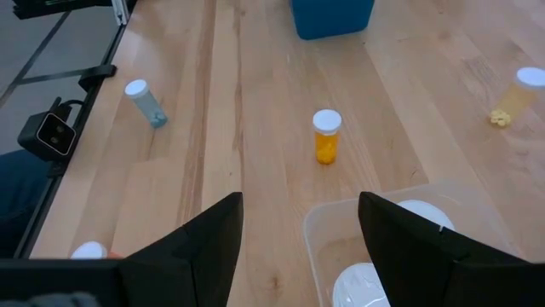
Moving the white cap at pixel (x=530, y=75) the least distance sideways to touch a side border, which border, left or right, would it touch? right
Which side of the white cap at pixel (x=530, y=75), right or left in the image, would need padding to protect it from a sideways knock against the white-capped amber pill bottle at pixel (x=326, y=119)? left
